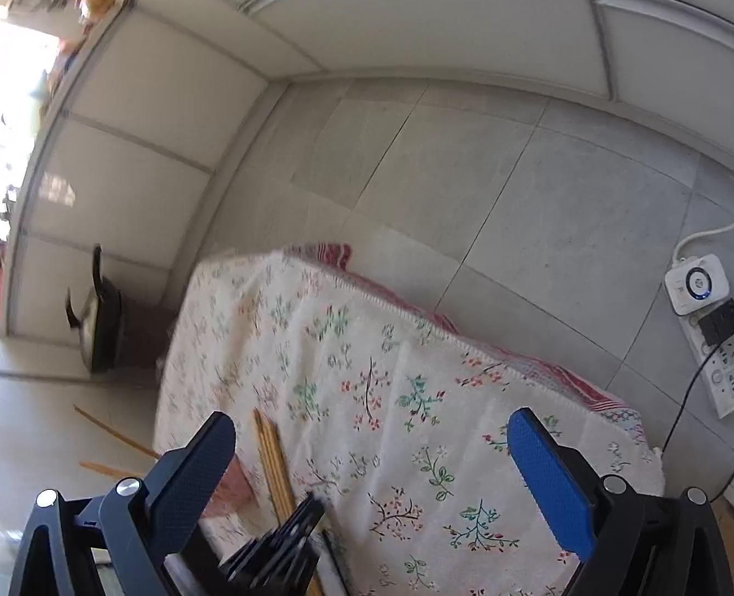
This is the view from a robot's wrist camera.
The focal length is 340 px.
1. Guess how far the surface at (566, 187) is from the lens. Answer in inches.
17.5 inches
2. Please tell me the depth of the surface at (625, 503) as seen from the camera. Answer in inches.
2.0 inches
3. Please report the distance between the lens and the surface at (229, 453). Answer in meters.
0.095 meters
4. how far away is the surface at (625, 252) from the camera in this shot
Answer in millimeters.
372 millimeters
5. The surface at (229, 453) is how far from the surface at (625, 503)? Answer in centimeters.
11.4 centimeters
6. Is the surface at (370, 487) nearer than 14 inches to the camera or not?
yes
